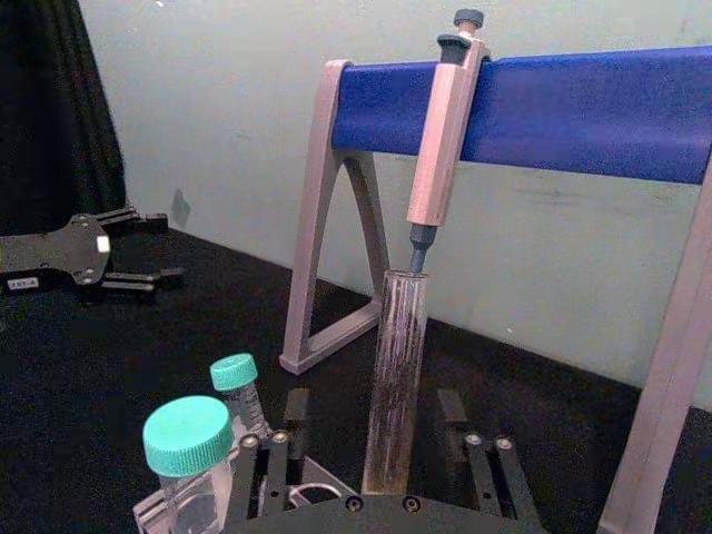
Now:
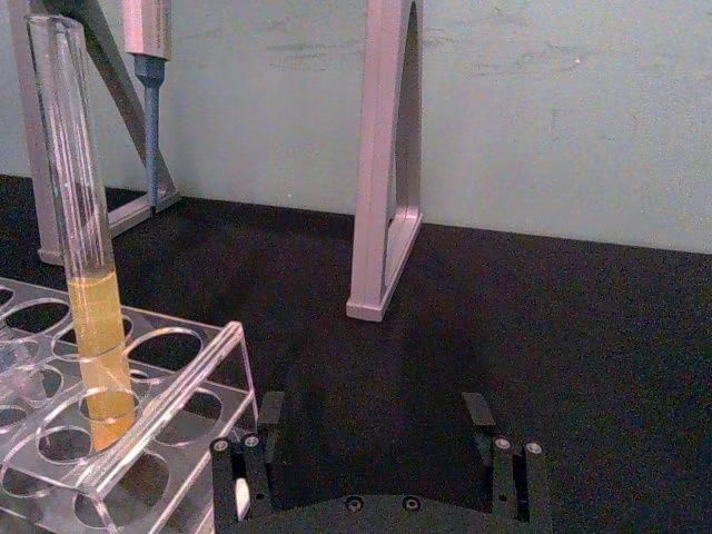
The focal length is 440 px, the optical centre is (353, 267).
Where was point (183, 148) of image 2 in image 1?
[408, 265]
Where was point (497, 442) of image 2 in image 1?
on the gripper
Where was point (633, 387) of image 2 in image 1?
out of view
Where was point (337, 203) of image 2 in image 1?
[565, 350]
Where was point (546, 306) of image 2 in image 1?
out of view
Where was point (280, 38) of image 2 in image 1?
[534, 183]
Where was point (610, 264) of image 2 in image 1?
out of view
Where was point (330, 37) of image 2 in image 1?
[593, 188]
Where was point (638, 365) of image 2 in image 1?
out of view
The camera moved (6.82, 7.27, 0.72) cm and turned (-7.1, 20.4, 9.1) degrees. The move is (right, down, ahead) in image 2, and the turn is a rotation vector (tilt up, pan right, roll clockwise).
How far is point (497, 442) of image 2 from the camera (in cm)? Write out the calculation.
Match in image 1: it moves with the camera, so can't triangulate
Depth ≈ 13.8 cm
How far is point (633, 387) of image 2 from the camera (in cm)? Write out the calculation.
Match in image 1: out of view, so can't triangulate
Depth ≈ 24.5 cm
